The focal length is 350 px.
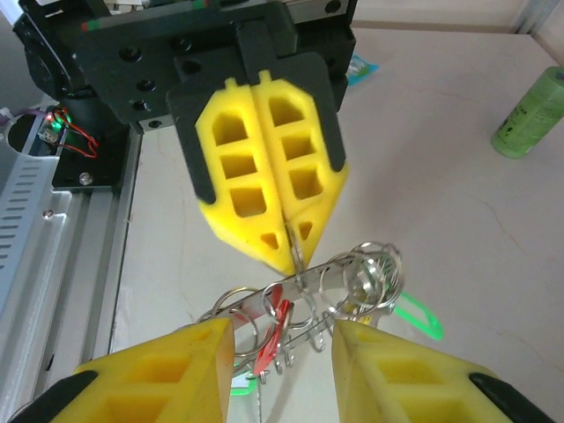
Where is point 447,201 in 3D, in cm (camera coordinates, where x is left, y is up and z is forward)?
(-19.7, 1.2, 40.7)

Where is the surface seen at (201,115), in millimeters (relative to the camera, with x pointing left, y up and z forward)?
(24, 30, 106)

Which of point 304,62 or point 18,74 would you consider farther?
point 18,74

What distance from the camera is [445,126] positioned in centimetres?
48.7

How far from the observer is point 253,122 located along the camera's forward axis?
108 mm

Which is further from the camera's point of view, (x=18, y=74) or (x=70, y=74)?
(x=18, y=74)

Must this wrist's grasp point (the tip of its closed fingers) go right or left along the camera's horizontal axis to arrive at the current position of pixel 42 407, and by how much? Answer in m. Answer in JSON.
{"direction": "left", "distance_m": 0.039}

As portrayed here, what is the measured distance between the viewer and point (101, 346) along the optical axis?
28.5cm

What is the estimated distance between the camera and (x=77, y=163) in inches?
14.87

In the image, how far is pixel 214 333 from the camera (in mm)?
80

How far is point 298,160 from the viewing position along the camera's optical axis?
111 millimetres

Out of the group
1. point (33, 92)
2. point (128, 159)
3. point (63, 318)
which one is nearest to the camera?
point (63, 318)

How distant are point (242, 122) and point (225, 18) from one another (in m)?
0.035

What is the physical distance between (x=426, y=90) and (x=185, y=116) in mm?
523

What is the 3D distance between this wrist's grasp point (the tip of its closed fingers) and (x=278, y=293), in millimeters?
27

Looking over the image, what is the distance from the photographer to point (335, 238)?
0.364 metres

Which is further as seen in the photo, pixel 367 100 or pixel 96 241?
pixel 367 100

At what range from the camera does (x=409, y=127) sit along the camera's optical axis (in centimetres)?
47.8

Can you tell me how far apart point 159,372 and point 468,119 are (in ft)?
1.802

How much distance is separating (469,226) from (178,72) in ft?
1.223

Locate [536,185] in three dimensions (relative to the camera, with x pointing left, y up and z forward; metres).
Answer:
(-0.326, 0.033, 0.436)

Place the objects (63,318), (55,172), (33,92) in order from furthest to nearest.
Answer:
(33,92), (55,172), (63,318)

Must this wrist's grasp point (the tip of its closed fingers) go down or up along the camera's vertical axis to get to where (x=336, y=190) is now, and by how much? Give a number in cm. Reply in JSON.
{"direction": "up", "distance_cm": 4.0}

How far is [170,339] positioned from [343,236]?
0.996ft

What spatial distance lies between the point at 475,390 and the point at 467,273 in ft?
1.105

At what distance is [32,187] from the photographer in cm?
36.5

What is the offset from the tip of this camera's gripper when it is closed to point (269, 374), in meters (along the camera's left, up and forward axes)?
(0.010, -0.101, 0.189)
